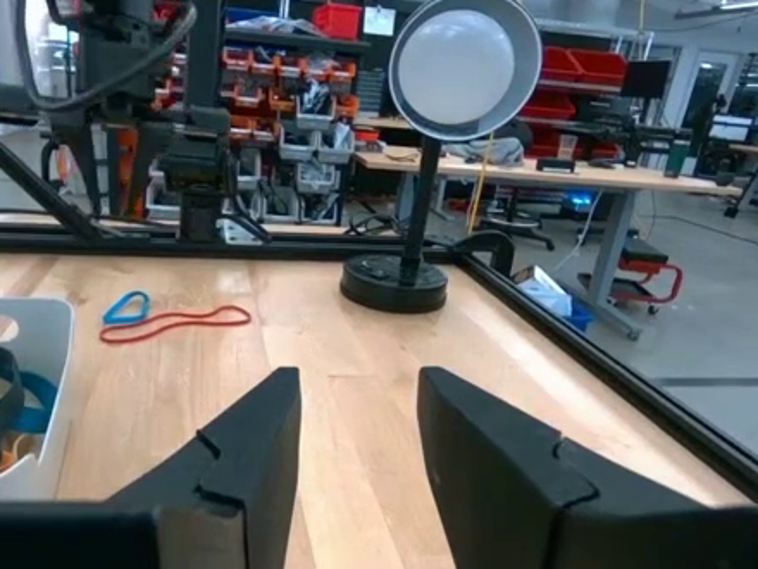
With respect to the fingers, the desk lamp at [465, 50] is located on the right.
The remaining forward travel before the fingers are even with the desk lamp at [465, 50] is 40.3cm.
